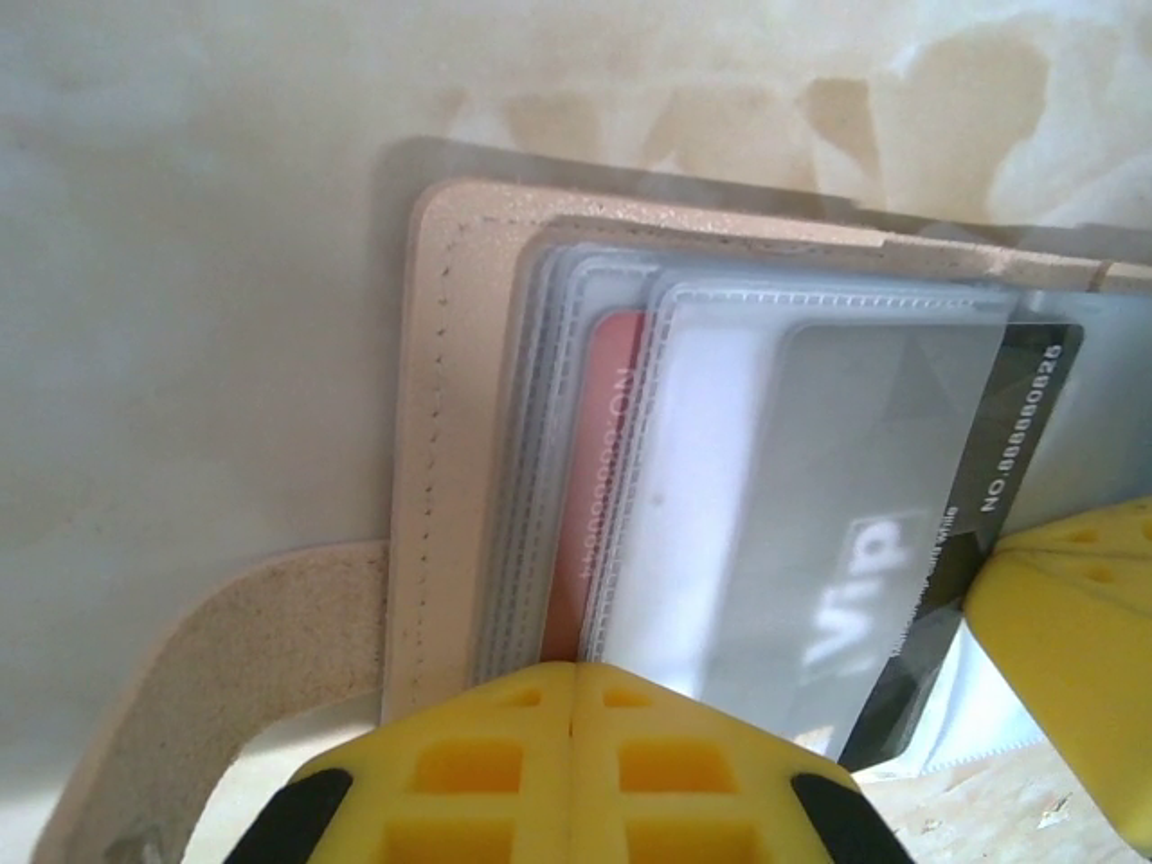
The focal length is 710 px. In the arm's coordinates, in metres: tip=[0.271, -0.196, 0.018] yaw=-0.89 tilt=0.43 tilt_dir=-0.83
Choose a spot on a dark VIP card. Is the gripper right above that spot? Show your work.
Dark VIP card: pixel (1037, 351)
Spot straight below the gripper: (545, 656)
Gap right in the image ≈ 0.071 m
Gap up in the image ≈ 0.040 m
Image right, in the arm's axes = (cos(yaw), sin(yaw)) = (cos(-0.89), sin(-0.89)) = (0.629, -0.777)
Image up, in the arm's axes = (-sin(yaw), cos(yaw)) = (0.777, 0.629)
Move = gap right × image right + gap up × image up = 0.071 × (0.629, -0.777) + 0.040 × (0.777, 0.629) = (0.076, -0.030) m
Goal = tip + move = (0.271, -0.196) + (0.076, -0.030) = (0.347, -0.226) m
Distance to move = √(0.076² + (-0.030)²) = 0.082 m
Lined up (within 0.02 m)? 0.082 ≥ 0.02, so no
